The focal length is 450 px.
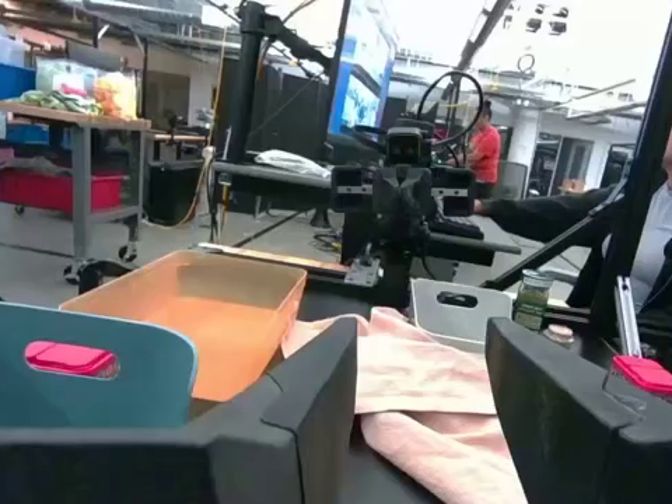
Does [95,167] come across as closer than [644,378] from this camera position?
No

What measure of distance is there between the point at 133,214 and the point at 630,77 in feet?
13.720

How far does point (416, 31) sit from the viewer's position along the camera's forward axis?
3770mm

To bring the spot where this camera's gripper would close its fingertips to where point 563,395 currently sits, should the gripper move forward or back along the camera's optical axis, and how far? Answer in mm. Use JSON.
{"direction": "back", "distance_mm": 41}

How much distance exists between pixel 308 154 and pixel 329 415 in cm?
130.2

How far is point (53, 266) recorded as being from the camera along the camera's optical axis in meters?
3.251

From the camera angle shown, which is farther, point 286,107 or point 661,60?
point 286,107

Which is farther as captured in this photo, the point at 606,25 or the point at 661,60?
the point at 606,25

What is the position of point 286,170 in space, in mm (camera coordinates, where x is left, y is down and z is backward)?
(125, -212, -1198)

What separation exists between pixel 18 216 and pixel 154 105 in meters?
1.563

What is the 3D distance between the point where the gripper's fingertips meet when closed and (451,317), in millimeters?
554

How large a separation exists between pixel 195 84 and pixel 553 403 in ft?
16.583

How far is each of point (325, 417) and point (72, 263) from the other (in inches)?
146.51

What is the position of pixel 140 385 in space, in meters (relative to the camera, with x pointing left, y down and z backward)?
(0.124, 0.086, -0.303)

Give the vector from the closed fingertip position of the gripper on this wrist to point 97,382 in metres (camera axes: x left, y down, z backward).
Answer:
(0.174, 0.065, -0.199)

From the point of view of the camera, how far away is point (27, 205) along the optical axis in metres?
3.036

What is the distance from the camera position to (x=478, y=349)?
1.485 feet

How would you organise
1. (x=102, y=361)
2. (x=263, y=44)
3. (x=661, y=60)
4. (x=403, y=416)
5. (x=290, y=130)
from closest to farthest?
1. (x=102, y=361)
2. (x=403, y=416)
3. (x=661, y=60)
4. (x=263, y=44)
5. (x=290, y=130)

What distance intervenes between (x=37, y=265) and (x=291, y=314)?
330.3 centimetres

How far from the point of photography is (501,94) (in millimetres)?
3909

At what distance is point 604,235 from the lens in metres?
0.728

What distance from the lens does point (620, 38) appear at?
11.567ft

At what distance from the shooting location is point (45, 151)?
3283mm

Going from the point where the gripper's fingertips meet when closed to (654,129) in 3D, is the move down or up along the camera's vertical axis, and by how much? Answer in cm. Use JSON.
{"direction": "up", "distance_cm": 20.7}

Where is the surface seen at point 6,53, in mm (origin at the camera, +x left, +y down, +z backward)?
(1915, -1158, -2852)

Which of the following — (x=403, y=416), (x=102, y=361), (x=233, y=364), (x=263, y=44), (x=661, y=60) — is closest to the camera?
(x=102, y=361)

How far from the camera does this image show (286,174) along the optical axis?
1160mm
